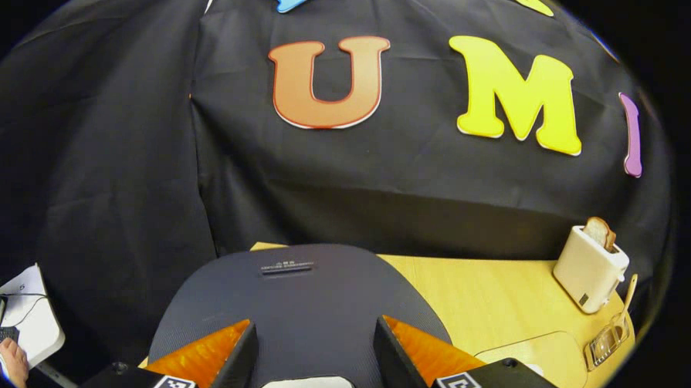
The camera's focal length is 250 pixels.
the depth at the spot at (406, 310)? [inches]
5.9 in
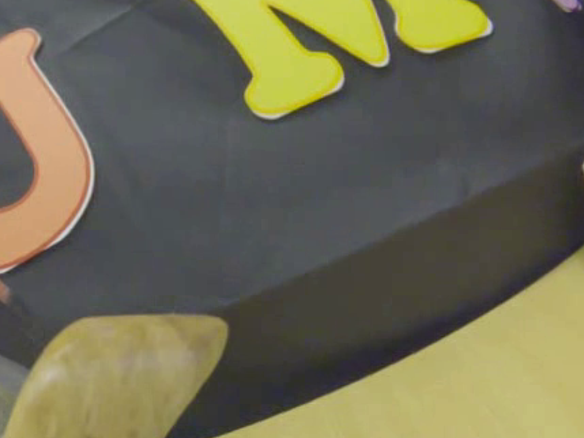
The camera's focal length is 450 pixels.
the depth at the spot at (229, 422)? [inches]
23.2 in
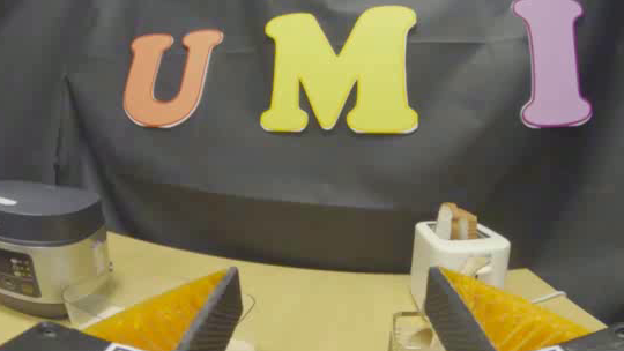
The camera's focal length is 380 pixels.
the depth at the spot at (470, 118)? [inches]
27.5 in
